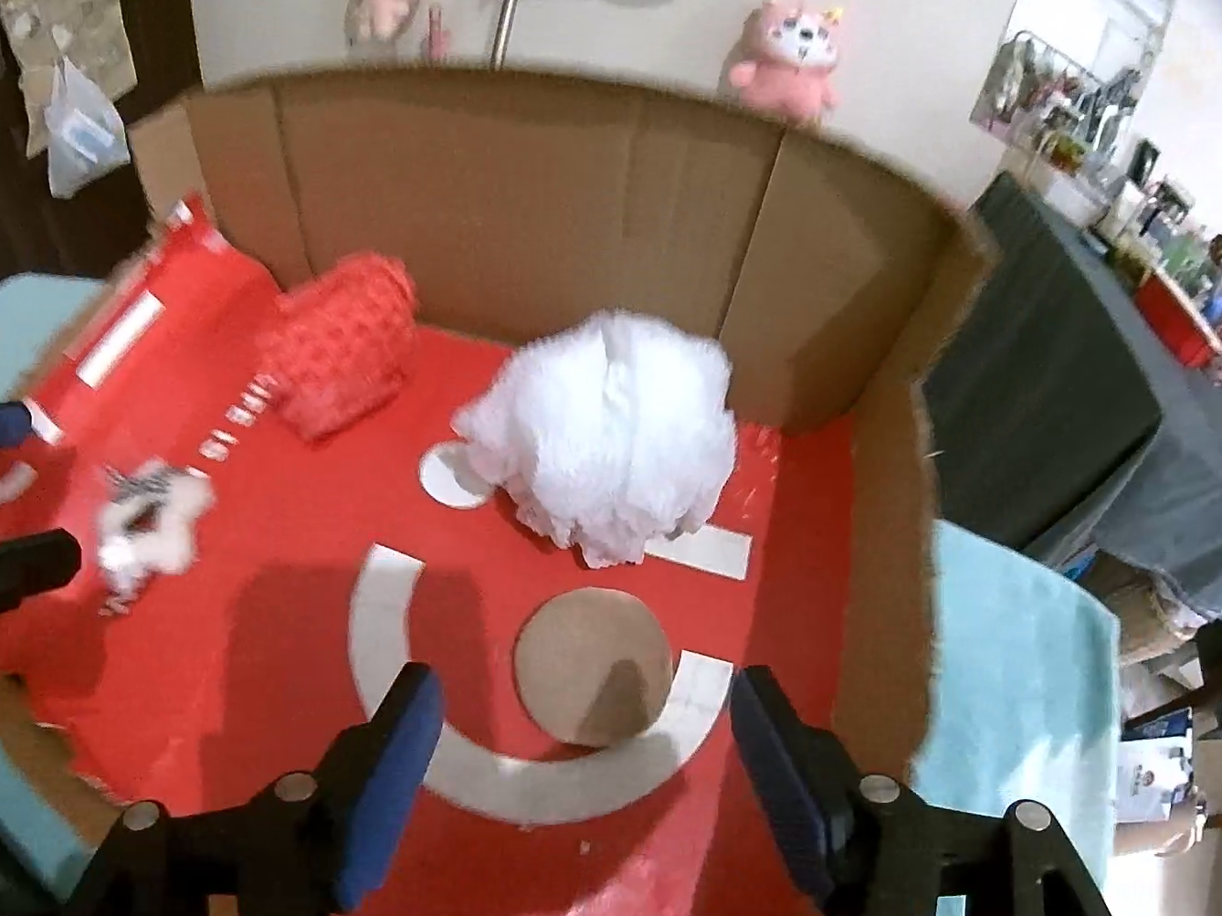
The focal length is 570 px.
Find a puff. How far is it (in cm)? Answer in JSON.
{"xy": [609, 436], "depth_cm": 17.1}
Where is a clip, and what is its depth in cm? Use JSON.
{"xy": [150, 523], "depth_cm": 18.3}
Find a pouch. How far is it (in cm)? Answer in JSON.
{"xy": [345, 360], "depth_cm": 20.1}
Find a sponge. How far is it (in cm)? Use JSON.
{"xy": [591, 664], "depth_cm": 18.2}
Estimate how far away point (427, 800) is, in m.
0.16
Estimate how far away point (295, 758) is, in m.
0.16
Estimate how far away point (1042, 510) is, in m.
0.48
